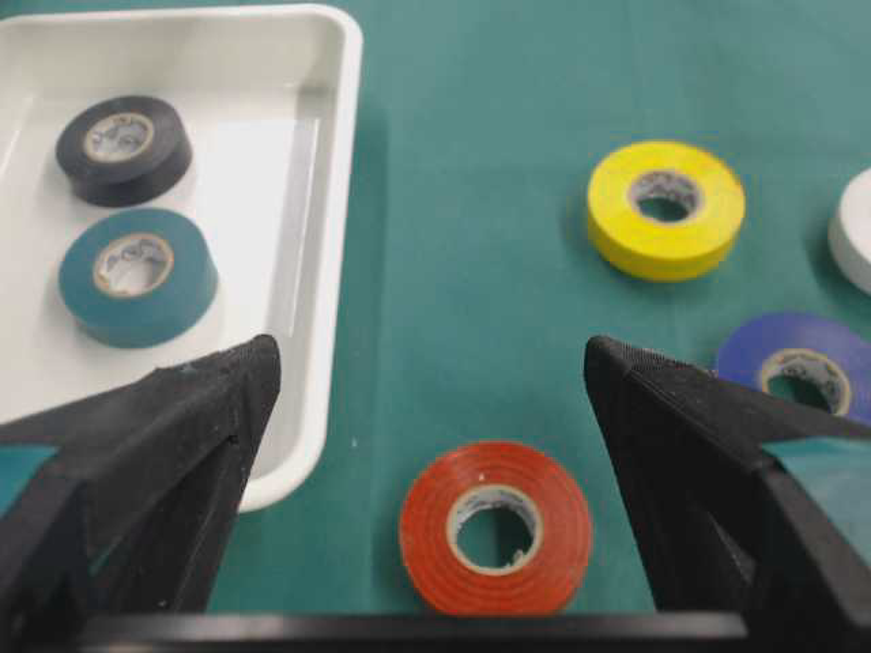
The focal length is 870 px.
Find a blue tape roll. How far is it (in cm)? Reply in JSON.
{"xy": [138, 275], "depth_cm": 43.0}
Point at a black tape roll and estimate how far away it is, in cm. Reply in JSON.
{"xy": [123, 153], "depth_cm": 46.7}
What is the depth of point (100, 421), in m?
0.110
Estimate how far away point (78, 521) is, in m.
0.090
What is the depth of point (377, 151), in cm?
47.5
